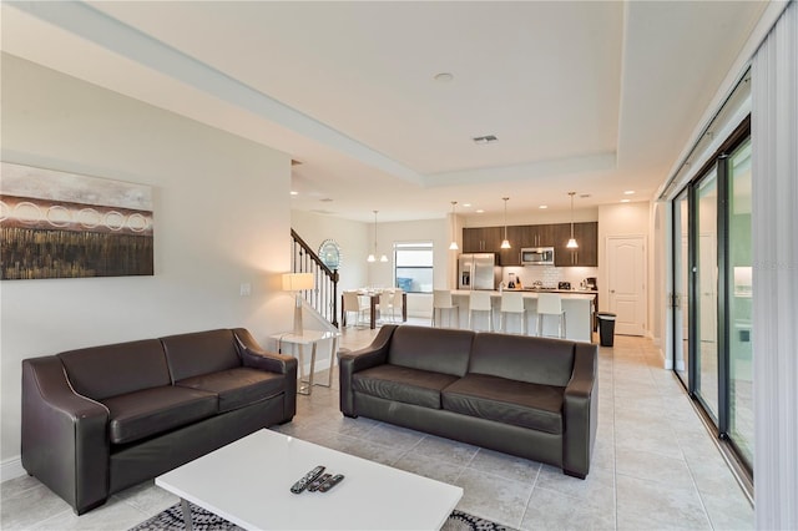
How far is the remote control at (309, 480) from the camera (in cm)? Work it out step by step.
Edge pixels: (292, 493), (322, 465)
Real size parallel to the image plane ≈ 20.5 cm
Apparent size = √((322 − 292)² + (493 − 465)²) = 41 px
Focal length ≈ 390 px
Distance from the camera = focal length × real size ÷ apparent size = 390 × 20.5 ÷ 41 = 195.0 cm
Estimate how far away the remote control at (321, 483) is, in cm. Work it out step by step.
Edge pixels: (310, 482), (336, 482)
Real size parallel to the image plane ≈ 13.0 cm
Apparent size = 336 − 310 = 26 px
Distance from the camera = focal length × real size ÷ apparent size = 390 × 13.0 ÷ 26 = 195.0 cm
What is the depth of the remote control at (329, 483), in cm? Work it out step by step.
Edge pixels: (318, 490), (342, 474)
Real size parallel to the image plane ≈ 14.7 cm
Apparent size = √((342 − 318)² + (490 − 474)²) = 29 px
Distance from the camera = focal length × real size ÷ apparent size = 390 × 14.7 ÷ 29 = 197.7 cm
